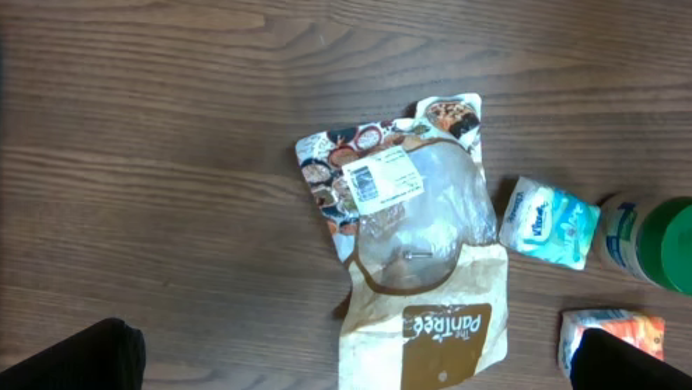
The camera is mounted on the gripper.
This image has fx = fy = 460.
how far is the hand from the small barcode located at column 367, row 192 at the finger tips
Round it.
9 inches.

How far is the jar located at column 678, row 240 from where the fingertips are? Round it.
11 inches.

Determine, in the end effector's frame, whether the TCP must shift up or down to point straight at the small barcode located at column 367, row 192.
Down.

